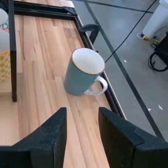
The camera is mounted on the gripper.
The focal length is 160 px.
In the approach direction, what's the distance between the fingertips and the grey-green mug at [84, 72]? Close to 0.276 m.
